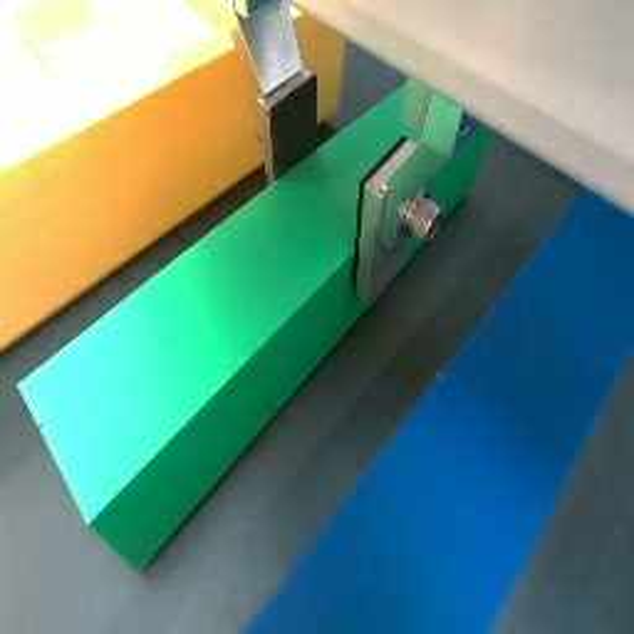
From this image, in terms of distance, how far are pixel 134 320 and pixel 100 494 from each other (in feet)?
0.136

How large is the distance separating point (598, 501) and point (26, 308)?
215mm

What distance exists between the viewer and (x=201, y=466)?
0.407 feet

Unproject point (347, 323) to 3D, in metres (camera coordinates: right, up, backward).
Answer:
(0.016, -0.002, -0.158)

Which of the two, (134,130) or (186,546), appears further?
(134,130)

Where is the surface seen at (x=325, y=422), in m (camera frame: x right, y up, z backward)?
(0.006, -0.029, -0.143)

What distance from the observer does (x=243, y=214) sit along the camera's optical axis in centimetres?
14.8

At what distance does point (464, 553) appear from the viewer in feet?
0.297

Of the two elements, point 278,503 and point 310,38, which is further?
point 310,38

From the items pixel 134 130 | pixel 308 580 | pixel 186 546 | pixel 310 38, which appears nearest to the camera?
pixel 308 580

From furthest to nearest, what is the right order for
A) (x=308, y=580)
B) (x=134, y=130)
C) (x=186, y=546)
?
(x=134, y=130) → (x=186, y=546) → (x=308, y=580)

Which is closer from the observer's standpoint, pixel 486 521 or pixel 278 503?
pixel 486 521

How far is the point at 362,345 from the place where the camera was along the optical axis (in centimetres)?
16.0

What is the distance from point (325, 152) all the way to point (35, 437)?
0.138m

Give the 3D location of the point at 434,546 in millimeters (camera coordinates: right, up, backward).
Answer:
(30, -41, -91)

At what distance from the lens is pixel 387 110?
18.5cm

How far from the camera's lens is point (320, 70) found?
0.200 m

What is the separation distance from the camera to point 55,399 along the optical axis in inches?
4.29

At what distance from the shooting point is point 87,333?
0.120 meters

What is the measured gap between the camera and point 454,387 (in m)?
0.111

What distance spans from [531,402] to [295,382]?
0.257ft

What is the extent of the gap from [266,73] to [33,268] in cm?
10.0

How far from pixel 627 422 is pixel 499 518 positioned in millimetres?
97
